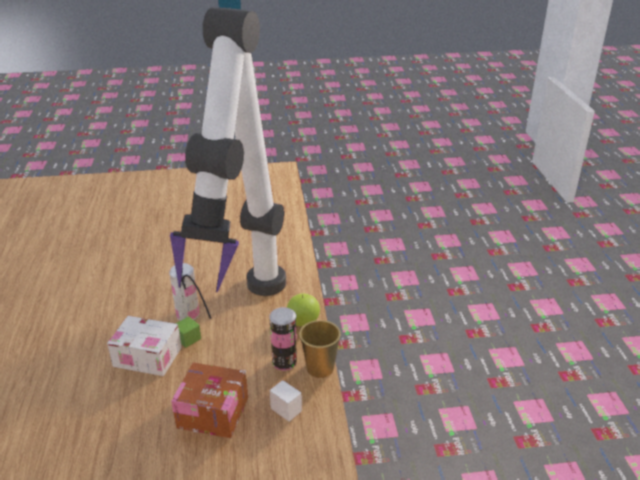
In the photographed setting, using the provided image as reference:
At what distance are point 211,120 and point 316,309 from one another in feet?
1.678

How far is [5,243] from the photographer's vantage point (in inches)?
71.44

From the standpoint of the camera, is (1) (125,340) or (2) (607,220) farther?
(2) (607,220)

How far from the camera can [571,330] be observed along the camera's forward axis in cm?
282.1

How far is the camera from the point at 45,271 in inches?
67.13

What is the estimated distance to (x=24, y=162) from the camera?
416.8 cm

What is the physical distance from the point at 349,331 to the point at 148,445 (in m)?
1.643

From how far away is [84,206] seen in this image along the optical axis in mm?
1977

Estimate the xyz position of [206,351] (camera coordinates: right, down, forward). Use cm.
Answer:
(-24.7, 24.2, 145.4)

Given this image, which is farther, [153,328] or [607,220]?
[607,220]

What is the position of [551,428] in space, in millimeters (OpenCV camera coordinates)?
(824, 671, 2383)

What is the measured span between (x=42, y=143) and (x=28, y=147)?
0.303 ft

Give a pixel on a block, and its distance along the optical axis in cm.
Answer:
(189, 331), 144.8 cm

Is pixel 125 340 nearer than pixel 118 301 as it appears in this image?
Yes

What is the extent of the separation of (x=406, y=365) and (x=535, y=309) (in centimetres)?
69.4

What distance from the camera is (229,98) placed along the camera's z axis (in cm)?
119.6

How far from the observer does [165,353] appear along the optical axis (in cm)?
138.6

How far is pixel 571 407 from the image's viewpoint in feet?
8.086

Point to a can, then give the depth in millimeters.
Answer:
[184, 297], 1491 millimeters
